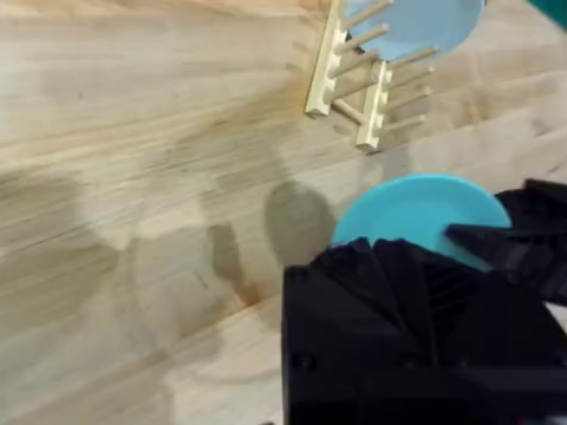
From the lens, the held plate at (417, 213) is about 11 inches away.
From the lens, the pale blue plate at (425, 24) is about 15 inches away.
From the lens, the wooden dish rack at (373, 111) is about 17 inches away.
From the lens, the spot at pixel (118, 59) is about 11 inches away.
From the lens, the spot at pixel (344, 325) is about 6 inches away.
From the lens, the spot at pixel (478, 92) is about 22 inches away.
